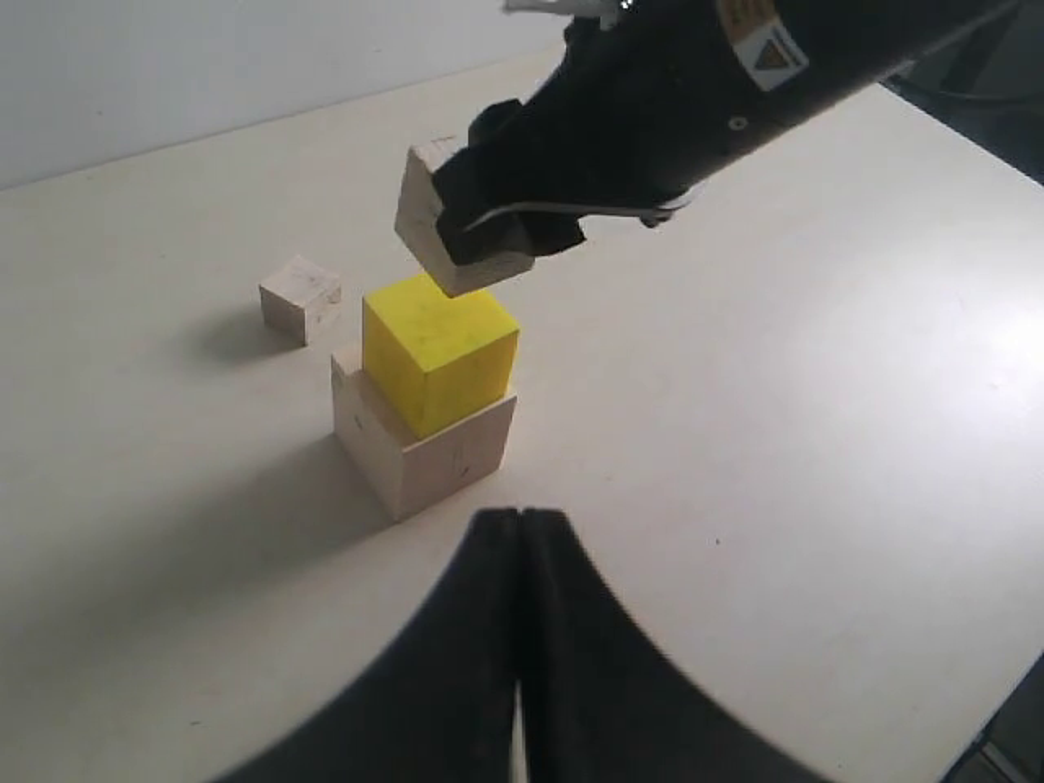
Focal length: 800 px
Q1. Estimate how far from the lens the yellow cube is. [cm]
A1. About 40.0 cm

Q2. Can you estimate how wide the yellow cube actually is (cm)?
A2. About 8.6 cm

